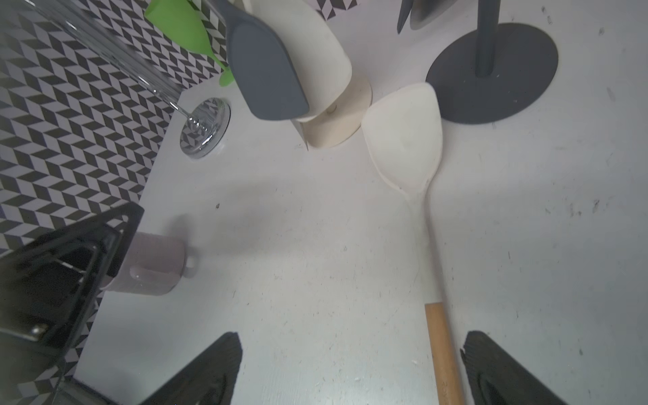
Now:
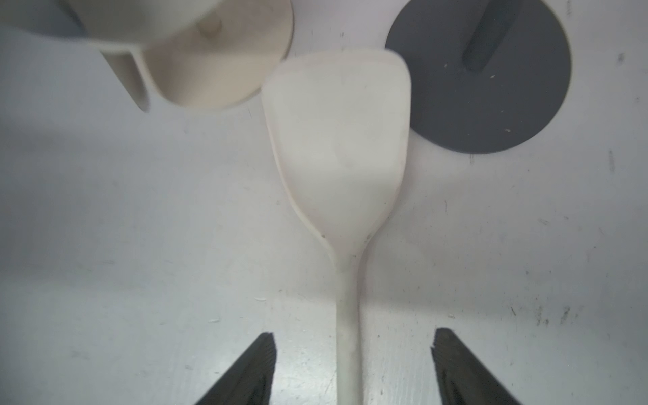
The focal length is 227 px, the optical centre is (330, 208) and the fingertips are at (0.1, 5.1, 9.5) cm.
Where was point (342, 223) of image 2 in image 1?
[410, 179]
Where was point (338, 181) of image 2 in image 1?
[403, 157]
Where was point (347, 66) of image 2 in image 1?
[401, 99]
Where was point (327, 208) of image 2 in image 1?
[398, 172]
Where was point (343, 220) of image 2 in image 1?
[409, 176]
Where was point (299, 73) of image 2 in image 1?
[378, 108]
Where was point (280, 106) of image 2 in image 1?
[369, 129]
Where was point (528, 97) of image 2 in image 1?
[527, 77]
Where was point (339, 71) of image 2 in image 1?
[396, 103]
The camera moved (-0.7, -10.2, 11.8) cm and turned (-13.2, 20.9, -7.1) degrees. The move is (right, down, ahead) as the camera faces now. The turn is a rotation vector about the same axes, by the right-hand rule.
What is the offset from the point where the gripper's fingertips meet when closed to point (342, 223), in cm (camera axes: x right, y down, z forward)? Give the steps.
Match in image 1: (410, 179)
Lens distortion: small
Without the rotation = (410, 179) rotated by (13.2, -20.9, 7.1) degrees = (332, 132)
Disparity in y = 132 - 223 = -91 px
Pixels from centre = 132 - 208 = -76 px
Depth = (focal length · move down - pixels from centre · move ahead) / disparity = (227 · (-10.2) - (-76) · 11.8) / (-91) = (-2315.4 - (-896.8)) / (-91) = -1418.6 / (-91) = 15.6 cm
Right of the camera = (x - centre x) · depth / focal length = (342 - 330) · 15.6 / 227 = 0.8 cm
Down from the camera = (y - centre y) · depth / focal length = (223 - 208) · 15.6 / 227 = 1.0 cm
Offset = (right, down, depth) - fingertips = (0.8, 1.0, 15.6) - (0.1, 5.1, 9.5) = (0.7, -4.1, 6.1) cm
Would the fingertips close on that exact spot? no
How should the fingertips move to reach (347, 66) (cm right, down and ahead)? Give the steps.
Match in image 1: (401, 99)
Lens distortion: small, but non-square pixels can throw off triangulation
Depth by eye ≈ 15.9 cm
Right of the camera ≈ 1.2 cm
Down from the camera ≈ -9.3 cm
Offset = (right, down, depth) - fingertips = (1.2, -9.3, 15.9) - (0.1, 5.1, 9.5) = (1.1, -14.4, 6.4) cm
Would the fingertips close on that exact spot? no
